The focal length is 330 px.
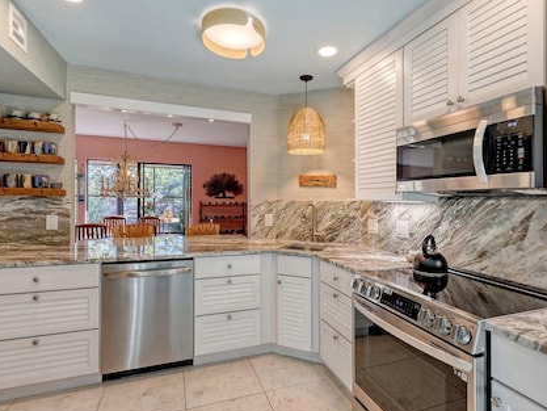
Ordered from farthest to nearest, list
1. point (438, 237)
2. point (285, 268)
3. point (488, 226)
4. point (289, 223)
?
point (289, 223), point (285, 268), point (438, 237), point (488, 226)

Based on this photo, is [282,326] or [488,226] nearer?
[488,226]

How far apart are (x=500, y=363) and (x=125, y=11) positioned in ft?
8.73

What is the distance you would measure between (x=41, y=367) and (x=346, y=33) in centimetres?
303

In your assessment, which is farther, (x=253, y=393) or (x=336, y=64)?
(x=336, y=64)

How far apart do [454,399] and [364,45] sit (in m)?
2.28

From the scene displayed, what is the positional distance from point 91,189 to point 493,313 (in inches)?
299

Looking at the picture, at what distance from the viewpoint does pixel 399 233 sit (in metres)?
2.59

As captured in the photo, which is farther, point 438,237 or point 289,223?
point 289,223

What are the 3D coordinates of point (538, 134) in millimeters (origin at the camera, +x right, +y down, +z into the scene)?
(1071, -287, 1291)

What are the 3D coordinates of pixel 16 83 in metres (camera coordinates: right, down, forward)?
(-1.94, -0.93, 2.59)

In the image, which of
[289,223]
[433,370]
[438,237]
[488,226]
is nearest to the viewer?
[433,370]

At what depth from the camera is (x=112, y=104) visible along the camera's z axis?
3139 mm

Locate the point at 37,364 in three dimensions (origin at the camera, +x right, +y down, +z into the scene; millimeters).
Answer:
(-1513, 1018, 2260)

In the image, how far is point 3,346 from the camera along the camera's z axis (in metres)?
2.20

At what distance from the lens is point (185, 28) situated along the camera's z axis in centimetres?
232

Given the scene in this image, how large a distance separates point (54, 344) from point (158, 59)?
227 cm

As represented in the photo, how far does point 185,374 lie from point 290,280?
1030mm

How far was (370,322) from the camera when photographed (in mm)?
1800

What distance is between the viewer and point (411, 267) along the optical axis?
2.05 meters

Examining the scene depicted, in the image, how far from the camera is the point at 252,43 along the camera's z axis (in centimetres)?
220

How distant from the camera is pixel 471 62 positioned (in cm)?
164

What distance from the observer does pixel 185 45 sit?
8.44 feet
